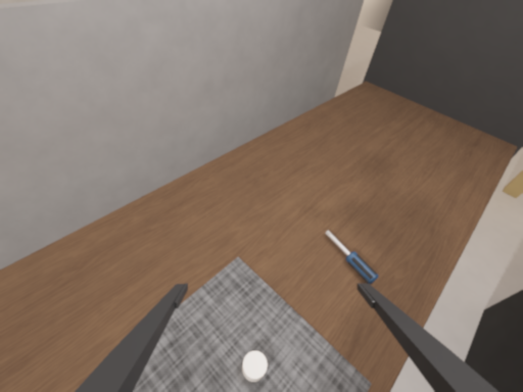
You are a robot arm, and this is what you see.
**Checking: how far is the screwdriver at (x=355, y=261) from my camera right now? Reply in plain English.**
Approximately 48.4 centimetres.

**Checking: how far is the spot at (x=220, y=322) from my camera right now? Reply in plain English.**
Approximately 41.4 centimetres.

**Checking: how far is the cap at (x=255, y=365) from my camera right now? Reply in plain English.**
Approximately 35.9 centimetres.

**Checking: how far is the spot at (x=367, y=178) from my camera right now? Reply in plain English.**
Approximately 67.7 centimetres.

